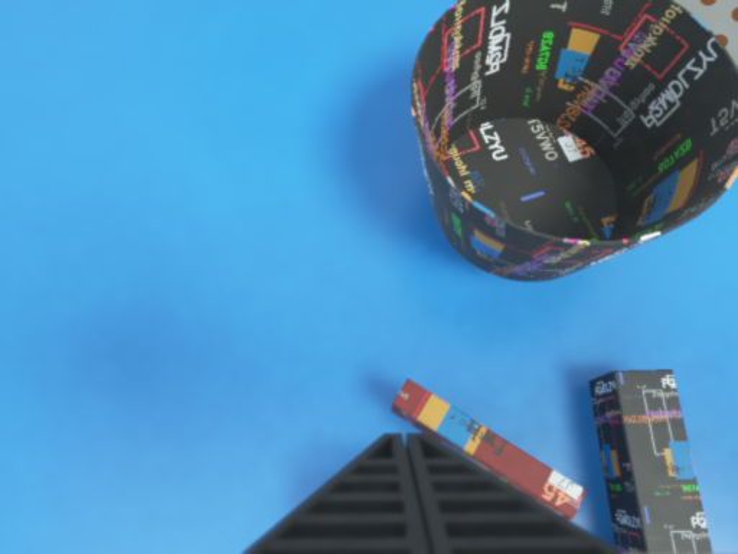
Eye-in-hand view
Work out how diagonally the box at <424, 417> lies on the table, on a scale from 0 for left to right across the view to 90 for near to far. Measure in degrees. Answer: approx. 33 deg
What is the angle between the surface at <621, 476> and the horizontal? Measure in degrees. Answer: approx. 90 deg
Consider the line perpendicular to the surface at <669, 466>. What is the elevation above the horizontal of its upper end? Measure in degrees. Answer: approx. 90 deg
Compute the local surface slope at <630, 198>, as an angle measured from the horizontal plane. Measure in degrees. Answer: approx. 79 deg
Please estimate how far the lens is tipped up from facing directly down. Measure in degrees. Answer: approx. 20 deg
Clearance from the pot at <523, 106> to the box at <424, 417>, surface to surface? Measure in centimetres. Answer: approx. 7.8 cm
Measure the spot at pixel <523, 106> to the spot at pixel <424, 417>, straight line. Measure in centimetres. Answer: approx. 21.9 cm
